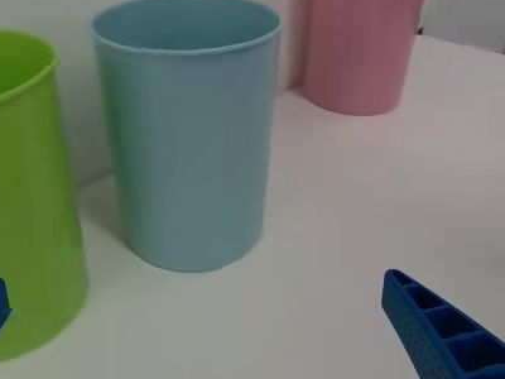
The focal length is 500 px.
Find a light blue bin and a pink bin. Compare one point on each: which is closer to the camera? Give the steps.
Light blue bin: at (188, 105), depth ~ 37.8 cm
Pink bin: at (365, 18), depth ~ 66.2 cm
Comparison: 37.8 < 66.2
Closer: light blue bin
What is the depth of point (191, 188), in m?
0.42
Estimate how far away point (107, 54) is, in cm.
38.2
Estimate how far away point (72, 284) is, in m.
0.42
